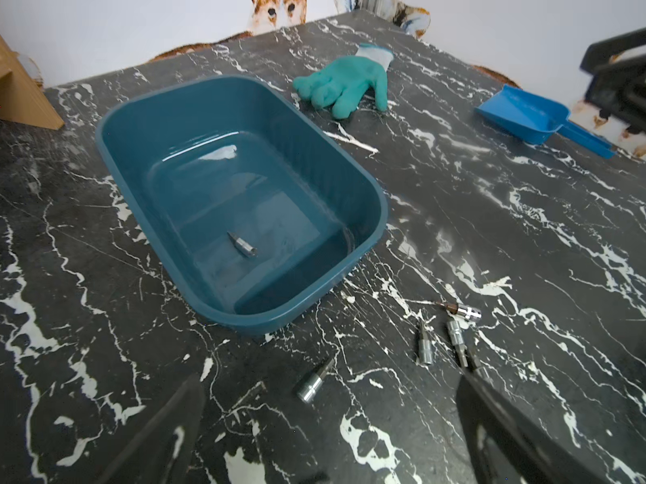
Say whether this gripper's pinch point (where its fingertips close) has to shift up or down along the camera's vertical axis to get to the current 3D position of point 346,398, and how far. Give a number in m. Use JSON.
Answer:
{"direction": "down", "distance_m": 0.059}

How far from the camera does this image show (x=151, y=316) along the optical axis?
21.9 centimetres

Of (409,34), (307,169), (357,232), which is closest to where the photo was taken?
(357,232)

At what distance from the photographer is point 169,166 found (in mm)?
295

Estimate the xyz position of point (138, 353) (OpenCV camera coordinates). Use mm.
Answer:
(-135, 76, 205)

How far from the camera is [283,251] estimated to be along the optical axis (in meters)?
0.255

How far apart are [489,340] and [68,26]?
23.43 inches

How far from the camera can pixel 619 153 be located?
400 millimetres

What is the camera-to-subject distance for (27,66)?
0.353 metres

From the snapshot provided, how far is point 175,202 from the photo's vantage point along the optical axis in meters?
0.272

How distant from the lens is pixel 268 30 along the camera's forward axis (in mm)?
526

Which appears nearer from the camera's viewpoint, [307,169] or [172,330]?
[172,330]

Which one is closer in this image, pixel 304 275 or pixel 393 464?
pixel 393 464

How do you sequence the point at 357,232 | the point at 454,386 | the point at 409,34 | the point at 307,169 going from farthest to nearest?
the point at 409,34 > the point at 307,169 > the point at 357,232 > the point at 454,386

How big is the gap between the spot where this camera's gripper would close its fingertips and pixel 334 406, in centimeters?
11.8

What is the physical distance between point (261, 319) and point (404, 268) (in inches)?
6.09

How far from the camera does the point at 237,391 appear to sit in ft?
0.648

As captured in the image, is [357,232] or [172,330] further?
[357,232]

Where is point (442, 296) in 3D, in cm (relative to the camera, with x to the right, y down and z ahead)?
(11.1, 4.7, 24.9)

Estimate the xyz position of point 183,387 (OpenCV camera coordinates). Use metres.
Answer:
(-0.044, 0.043, 0.089)

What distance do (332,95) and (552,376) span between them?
0.384 metres

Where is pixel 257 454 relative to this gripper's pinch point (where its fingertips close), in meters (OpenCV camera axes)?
(-0.045, 0.081, 0.084)

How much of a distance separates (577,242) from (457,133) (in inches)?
7.72

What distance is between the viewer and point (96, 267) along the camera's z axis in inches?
9.29

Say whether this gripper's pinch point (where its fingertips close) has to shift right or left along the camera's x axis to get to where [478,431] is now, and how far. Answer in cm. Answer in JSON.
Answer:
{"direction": "right", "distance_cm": 4.3}

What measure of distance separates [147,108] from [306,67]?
275 mm

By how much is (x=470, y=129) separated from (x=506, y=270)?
0.738 feet
